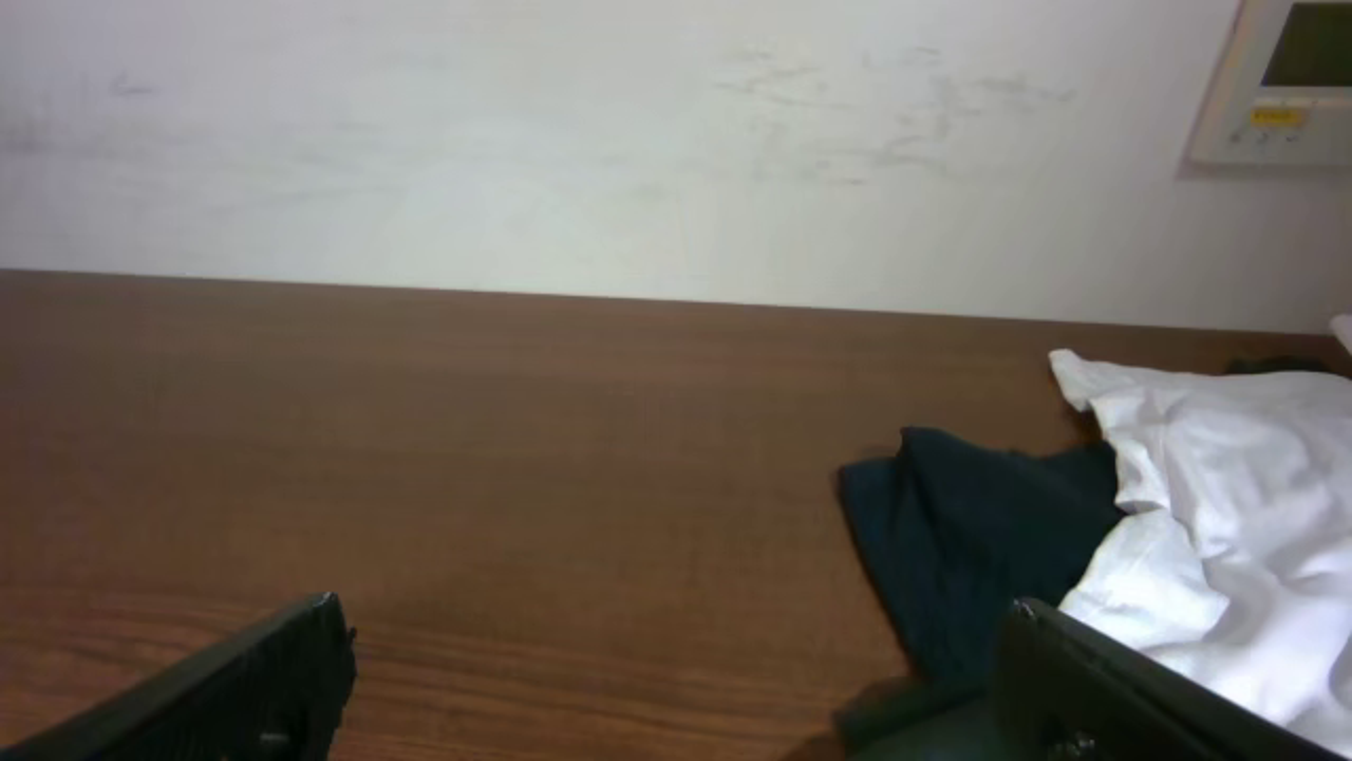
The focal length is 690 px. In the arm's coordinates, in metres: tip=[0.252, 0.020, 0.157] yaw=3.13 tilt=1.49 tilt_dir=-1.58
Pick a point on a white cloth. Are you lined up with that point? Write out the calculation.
White cloth: pixel (1213, 588)
Spot straight below the gripper: below the image
Offset right in the image ~ 0.248 m
Offset up in the image ~ 0.161 m
Image right, in the arm's axes = (cos(yaw), sin(yaw)) = (cos(3.13), sin(3.13)) = (-1.000, 0.012)
Image up, in the arm's axes = (-sin(yaw), cos(yaw)) = (-0.012, -1.000)
Move = offset right * image right + offset up * image up = 0.248 * (-1.000, 0.012) + 0.161 * (-0.012, -1.000) = (-0.250, -0.158) m
Target = tip + move = (0.252, 0.020) + (-0.250, -0.158) = (0.002, -0.138) m
Distance to move = sqrt((-0.250)**2 + (-0.158)**2) = 0.296 m
Lined up (within 0.02 m)? 0.296 >= 0.02, so no
